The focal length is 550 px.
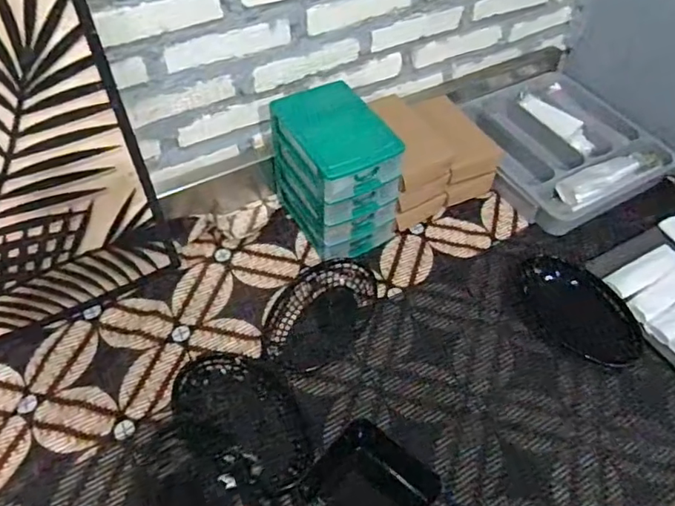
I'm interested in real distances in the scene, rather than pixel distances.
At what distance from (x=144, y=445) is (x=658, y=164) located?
3.125ft

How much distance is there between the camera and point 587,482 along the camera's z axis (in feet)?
2.244

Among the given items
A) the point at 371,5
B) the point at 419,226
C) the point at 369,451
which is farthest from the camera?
the point at 419,226

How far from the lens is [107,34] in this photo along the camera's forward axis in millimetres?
695

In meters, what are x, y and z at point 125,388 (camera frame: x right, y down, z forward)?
(-0.285, 0.182, 0.772)

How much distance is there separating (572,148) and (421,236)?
1.125 feet

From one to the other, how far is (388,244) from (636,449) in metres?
0.462

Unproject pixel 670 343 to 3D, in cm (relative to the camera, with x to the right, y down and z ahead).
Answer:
(48.8, 13.3, 78.9)

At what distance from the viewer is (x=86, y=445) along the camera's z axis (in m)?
0.723

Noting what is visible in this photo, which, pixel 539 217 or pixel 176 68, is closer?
pixel 176 68

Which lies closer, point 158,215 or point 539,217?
point 158,215

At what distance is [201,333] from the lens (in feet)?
2.715

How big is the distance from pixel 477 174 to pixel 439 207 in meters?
0.099

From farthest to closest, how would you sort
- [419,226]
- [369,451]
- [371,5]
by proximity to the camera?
[419,226], [371,5], [369,451]

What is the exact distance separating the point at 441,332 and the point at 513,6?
63.2 centimetres

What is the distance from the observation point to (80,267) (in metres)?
0.811

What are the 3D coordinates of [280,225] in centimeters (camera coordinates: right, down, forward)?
(-9.6, -4.7, 95.1)

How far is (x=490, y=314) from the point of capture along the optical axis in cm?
84.2

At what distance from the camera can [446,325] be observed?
0.834 metres

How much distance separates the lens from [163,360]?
2.624 ft

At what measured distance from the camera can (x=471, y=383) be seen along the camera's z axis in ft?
2.533

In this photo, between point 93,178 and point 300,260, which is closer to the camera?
point 93,178

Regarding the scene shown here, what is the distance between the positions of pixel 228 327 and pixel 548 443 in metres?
0.472
